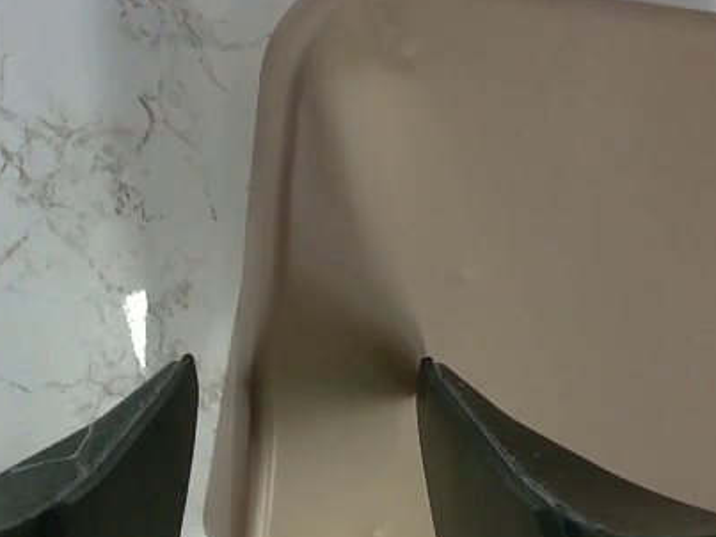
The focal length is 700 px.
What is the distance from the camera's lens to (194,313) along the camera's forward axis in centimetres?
19.8

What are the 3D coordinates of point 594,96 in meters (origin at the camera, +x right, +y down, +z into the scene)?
(0.049, -0.036, 0.148)

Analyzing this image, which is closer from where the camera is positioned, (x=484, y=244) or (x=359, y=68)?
(x=359, y=68)

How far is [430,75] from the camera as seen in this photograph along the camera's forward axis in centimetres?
13.2

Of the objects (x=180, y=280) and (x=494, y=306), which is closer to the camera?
(x=494, y=306)

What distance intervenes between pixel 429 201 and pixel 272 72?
40 millimetres

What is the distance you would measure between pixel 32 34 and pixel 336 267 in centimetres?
9.4

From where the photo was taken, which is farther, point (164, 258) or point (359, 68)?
point (164, 258)

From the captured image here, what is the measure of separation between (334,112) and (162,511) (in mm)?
75

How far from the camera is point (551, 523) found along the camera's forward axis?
6.9 centimetres

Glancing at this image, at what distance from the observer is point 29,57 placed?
0.16 m

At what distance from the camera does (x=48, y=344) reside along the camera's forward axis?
0.18 metres

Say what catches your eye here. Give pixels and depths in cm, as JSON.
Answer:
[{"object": "tan-gold rectangular box", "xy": [583, 208], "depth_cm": 15.6}]

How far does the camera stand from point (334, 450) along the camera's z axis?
150 mm

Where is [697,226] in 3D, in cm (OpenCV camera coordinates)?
(8.1, -1.0, 17.0)

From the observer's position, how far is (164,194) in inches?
7.25

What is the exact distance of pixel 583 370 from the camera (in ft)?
0.56
